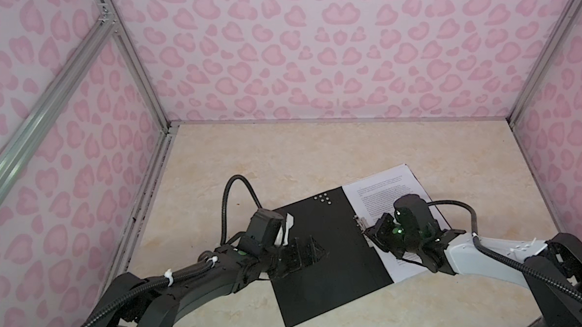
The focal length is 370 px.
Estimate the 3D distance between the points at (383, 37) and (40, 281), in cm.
99.7
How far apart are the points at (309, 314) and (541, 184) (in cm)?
80.6
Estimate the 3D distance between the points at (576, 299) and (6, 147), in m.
0.900
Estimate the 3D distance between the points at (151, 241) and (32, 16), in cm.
56.9
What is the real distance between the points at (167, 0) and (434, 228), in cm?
85.8
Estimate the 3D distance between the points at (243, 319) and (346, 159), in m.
0.531
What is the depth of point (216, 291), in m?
0.589
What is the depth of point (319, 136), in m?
1.198
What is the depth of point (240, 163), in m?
1.133
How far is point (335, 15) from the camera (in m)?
0.989
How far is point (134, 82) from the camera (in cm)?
109.8
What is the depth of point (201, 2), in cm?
95.9
